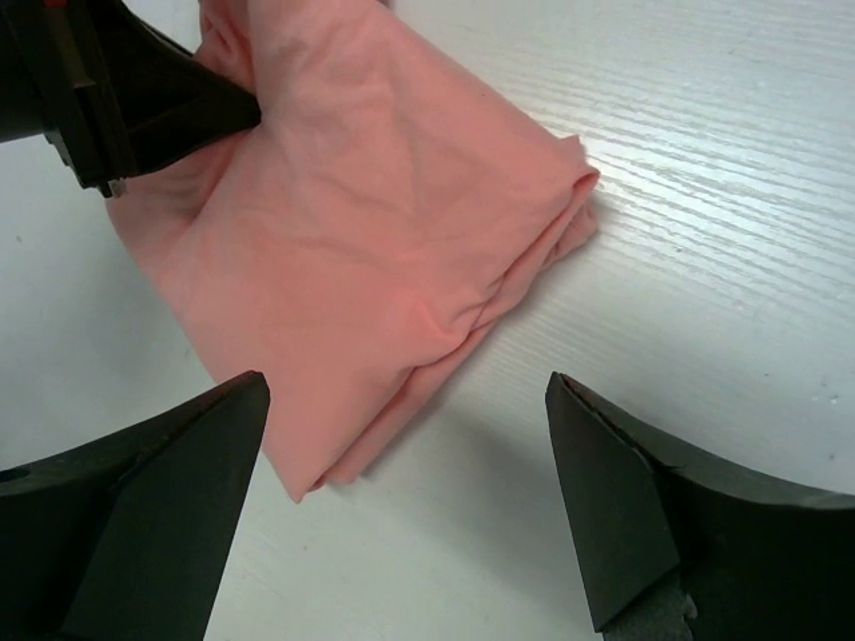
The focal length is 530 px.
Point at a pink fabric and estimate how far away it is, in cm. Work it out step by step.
Pixel: (337, 250)
Opposite edges: (187, 334), (450, 61)
Apparent size = √((450 − 187)² + (334 − 61)²) = 379 px
Physical size ≈ 20.2 cm
Distance = focal length × physical size ÷ apparent size = 530 × 20.2 ÷ 379 = 28.2 cm
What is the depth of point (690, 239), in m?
0.211
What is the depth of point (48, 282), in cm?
39.3
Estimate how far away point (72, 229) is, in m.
0.376
